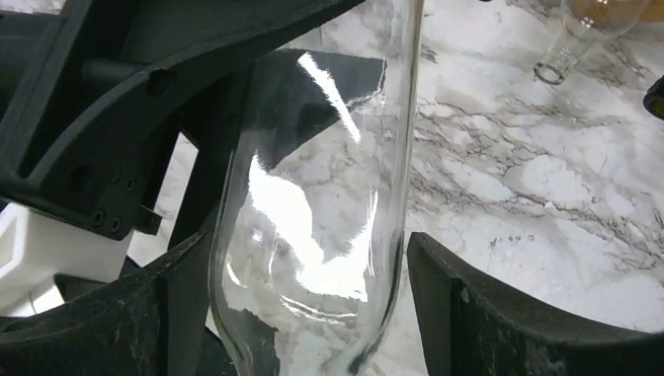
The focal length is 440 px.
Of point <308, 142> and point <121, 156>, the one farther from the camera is point <308, 142>.
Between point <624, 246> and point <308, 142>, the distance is 394 millimetres.
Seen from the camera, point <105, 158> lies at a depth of 118 millimetres.
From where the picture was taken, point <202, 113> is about 190 millimetres away.
